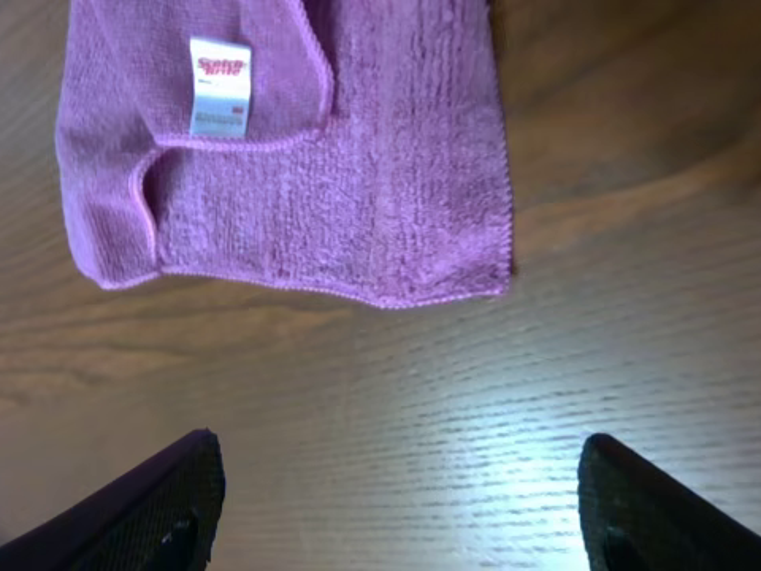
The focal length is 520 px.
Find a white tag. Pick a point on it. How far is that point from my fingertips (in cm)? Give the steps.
Where the fingertips would meet: pixel (395, 472), depth ≈ 9.5 cm
White tag: pixel (222, 88), depth ≈ 19.0 cm
Forward = object depth - fingertip depth = 19.0 - 9.5 = 9.5 cm
Right of the fingertips ≈ -6.4 cm
Down from the fingertips ≈ -10.7 cm
Distance = sqrt(forward^2 + right^2 + down^2) = sqrt(9.5^2 + (-6.4)^2 + (-10.7)^2) = 15.7 cm
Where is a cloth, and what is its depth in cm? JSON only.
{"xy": [346, 205], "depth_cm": 19.6}
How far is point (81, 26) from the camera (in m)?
0.222
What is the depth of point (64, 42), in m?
0.260
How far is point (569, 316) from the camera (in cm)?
16.7
